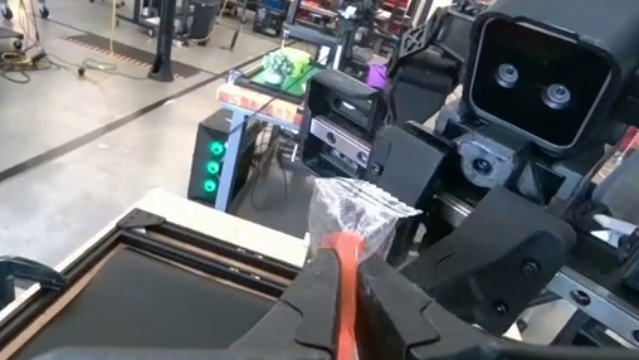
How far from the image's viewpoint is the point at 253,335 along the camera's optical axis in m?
0.061

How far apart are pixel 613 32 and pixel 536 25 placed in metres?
0.021

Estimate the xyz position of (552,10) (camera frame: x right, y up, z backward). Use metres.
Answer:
(0.075, 0.054, -0.134)

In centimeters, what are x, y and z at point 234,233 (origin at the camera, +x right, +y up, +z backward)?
(-16.0, -10.1, -75.5)

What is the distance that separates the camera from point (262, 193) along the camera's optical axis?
2368 mm

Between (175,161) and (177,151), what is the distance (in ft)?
0.523

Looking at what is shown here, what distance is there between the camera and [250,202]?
223.7cm

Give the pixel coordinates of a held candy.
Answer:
[351,215]

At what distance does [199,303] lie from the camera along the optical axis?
588mm

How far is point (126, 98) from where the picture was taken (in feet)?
11.411

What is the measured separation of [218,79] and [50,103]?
6.484ft

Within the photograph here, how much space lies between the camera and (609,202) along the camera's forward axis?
2.129m

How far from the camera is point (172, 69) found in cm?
459.9

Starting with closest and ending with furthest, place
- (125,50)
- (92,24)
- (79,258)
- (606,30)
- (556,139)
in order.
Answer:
(606,30) < (556,139) < (79,258) < (125,50) < (92,24)

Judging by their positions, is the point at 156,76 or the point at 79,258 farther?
the point at 156,76

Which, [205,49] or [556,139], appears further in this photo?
[205,49]

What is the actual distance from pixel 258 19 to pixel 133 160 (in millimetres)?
3849

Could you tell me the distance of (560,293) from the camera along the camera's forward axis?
0.480ft
